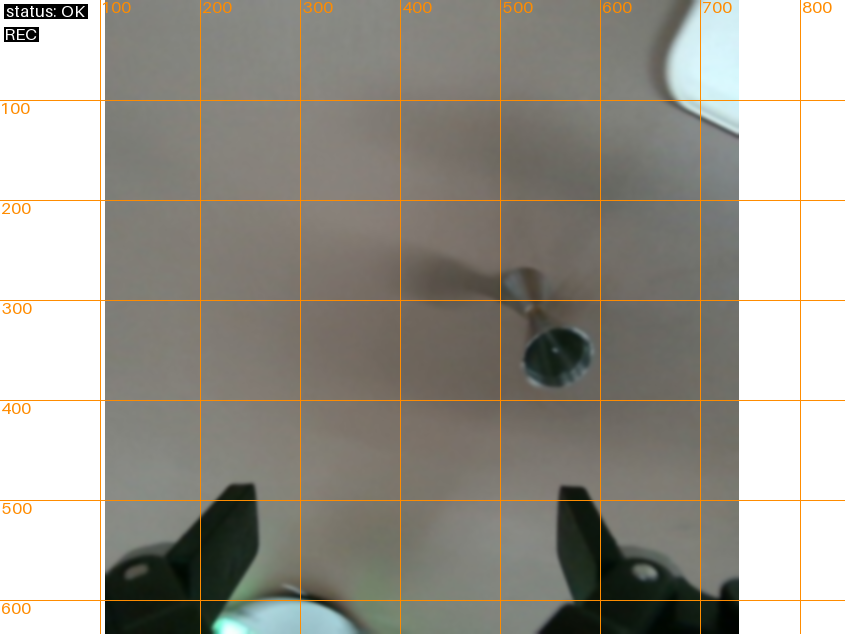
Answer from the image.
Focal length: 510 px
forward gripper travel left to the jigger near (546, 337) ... 18.0 centimetres
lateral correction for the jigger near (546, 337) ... 8.1 centimetres right
